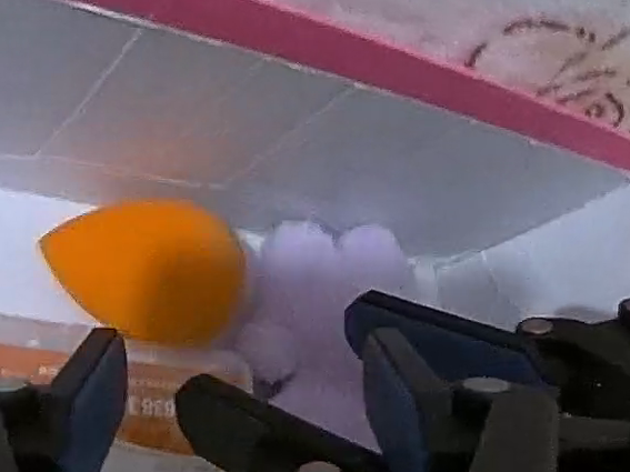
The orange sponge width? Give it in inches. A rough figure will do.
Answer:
2 inches.
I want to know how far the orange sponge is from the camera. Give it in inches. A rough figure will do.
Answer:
8 inches.
